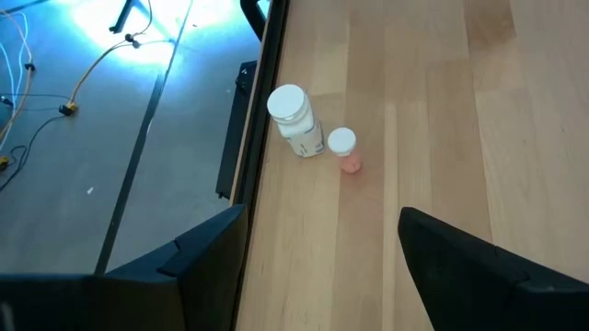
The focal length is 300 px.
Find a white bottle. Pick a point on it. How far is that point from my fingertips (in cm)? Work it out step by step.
Where the fingertips would meet: pixel (324, 220), depth ≈ 11.0 cm
White bottle: pixel (294, 119), depth ≈ 29.1 cm
Ahead = object depth - fingertip depth = 29.1 - 11.0 = 18.1 cm
Right of the fingertips ≈ -1.2 cm
Down from the fingertips ≈ -6.6 cm
Distance = √(ahead² + right² + down²) = √(18.1² + (-1.2)² + (-6.6)²) = 19.3 cm
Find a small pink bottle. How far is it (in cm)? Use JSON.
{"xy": [343, 150], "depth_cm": 27.8}
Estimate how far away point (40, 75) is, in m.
2.49
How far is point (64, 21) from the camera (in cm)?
270.6
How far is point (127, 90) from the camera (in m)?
2.01
